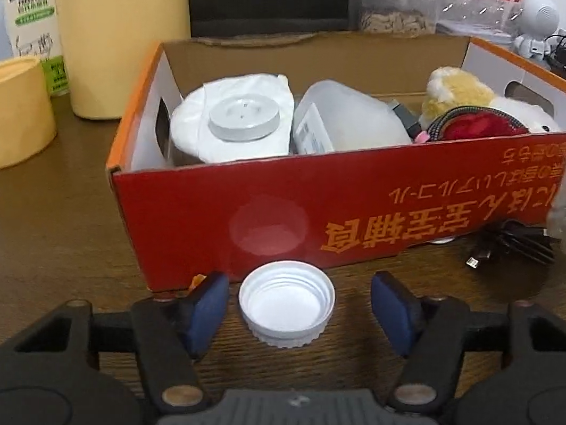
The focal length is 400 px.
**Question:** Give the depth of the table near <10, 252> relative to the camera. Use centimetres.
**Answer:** 19.8cm

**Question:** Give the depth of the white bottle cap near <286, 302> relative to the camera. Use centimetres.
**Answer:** 16.3cm

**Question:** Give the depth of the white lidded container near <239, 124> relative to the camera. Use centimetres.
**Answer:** 21.1cm

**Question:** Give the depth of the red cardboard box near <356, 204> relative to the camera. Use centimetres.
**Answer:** 17.4cm

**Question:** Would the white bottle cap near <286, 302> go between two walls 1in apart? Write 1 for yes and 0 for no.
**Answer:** 0

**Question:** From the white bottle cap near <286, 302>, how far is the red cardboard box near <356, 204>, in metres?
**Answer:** 0.052m

